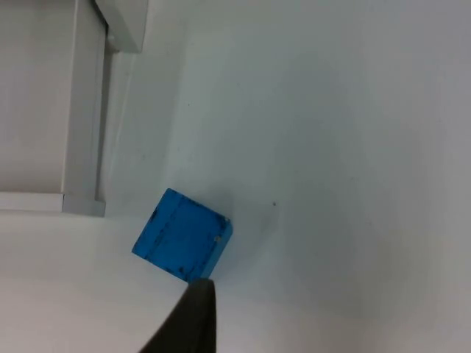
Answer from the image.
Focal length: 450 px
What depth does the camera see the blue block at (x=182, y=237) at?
29.3 centimeters
